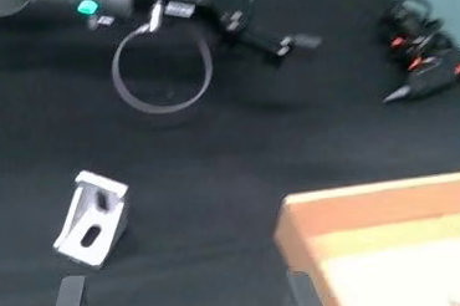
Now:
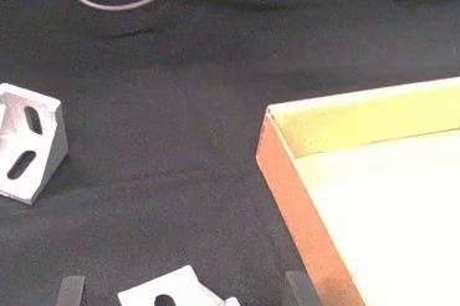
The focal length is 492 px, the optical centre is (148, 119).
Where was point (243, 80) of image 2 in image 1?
[262, 170]
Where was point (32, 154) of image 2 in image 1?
[98, 228]
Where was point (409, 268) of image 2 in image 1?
out of view
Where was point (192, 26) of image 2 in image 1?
[218, 123]
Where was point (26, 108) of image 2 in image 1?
[97, 193]
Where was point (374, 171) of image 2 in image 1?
[370, 248]
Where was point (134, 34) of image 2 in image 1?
[172, 128]
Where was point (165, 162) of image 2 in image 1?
[204, 237]
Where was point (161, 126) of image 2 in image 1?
[198, 207]
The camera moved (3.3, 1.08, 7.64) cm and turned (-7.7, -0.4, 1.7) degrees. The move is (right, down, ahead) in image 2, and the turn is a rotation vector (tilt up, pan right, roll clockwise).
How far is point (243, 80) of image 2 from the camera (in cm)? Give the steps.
Same point in image 1: (262, 170)
Lens distortion: small
With the camera's turn undone = (262, 170) rotated by (7.7, 0.4, -1.7) degrees = (266, 100)
Parallax in x = 266 − 243 = 23 px
Pixels from centre = 266 − 148 = 118 px
Depth = (focal length × move right − pixels from centre × move ahead) ÷ parallax = (492 × 3.3 − 118 × 7.64) ÷ 23 = (1623.6 − 901.52) ÷ 23 = 722.08 ÷ 23 = 31.4 cm
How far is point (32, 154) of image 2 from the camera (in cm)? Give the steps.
Same point in image 1: (98, 228)
Lens distortion: small
With the camera's turn undone = (98, 228) rotated by (7.7, 0.4, -1.7) degrees = (105, 162)
Parallax in x = 105 − 32 = 73 px
Pixels from centre = 105 − 148 = -43 px
Depth = (focal length × move right − pixels from centre × move ahead) ÷ parallax = (492 × 3.3 − (-43) × 7.64) ÷ 73 = (1623.6 − (-328.52)) ÷ 73 = 1952.12 ÷ 73 = 26.7 cm
